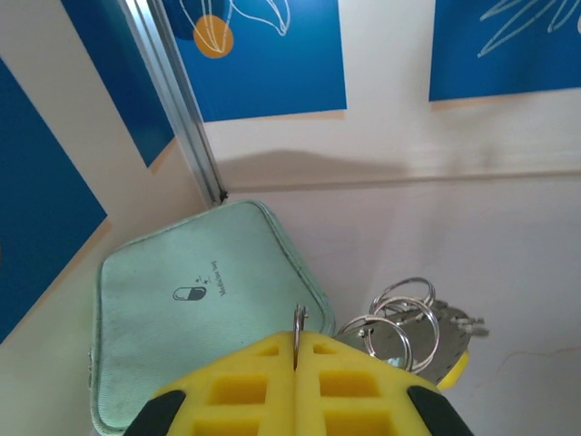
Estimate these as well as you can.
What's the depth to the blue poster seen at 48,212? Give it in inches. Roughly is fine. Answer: approx. 14 inches
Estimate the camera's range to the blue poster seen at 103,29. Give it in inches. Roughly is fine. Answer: approx. 17 inches
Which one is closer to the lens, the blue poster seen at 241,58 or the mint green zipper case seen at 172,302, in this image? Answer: the mint green zipper case
